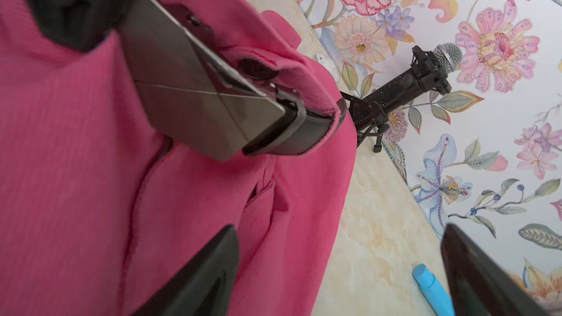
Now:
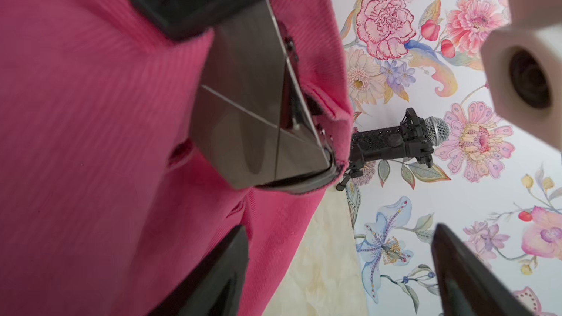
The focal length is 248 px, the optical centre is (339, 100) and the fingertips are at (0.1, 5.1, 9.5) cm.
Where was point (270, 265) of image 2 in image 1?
[320, 230]
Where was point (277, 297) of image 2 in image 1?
[341, 258]
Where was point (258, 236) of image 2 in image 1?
[299, 208]
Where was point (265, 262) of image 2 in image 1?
[314, 229]
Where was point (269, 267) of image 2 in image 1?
[319, 232]
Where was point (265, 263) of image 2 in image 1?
[314, 230]
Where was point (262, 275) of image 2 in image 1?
[314, 240]
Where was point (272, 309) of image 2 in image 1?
[339, 269]
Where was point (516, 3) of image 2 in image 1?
out of view
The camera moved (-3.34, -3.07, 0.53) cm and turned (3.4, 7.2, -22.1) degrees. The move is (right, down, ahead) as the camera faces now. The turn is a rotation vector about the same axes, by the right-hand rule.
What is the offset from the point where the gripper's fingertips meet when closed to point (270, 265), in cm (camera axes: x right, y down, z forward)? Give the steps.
In image 1: (320, 230)
Lens distortion: small, but non-square pixels can throw off triangulation
Estimated depth ~ 24.5 cm
Right of the camera ~ -6.8 cm
Down from the camera ~ 15.2 cm
From the fingertips = (right, down, depth) - fingertips = (-6.8, 15.2, 24.5) - (0.1, 5.1, 9.5) = (-6.9, 10.1, 15.0) cm
If I closed now, would that point be between the fingertips? no
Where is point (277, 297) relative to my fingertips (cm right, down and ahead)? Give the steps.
In image 1: (341, 258)
Lens distortion: small, but non-square pixels can throw off triangulation
Estimated depth ~ 29.0 cm
Right of the camera ~ -7.2 cm
Down from the camera ~ 21.5 cm
From the fingertips = (right, down, depth) - fingertips = (-7.2, 21.5, 29.0) - (0.1, 5.1, 9.5) = (-7.3, 16.4, 19.5) cm
If I closed now, would that point be between the fingertips? no
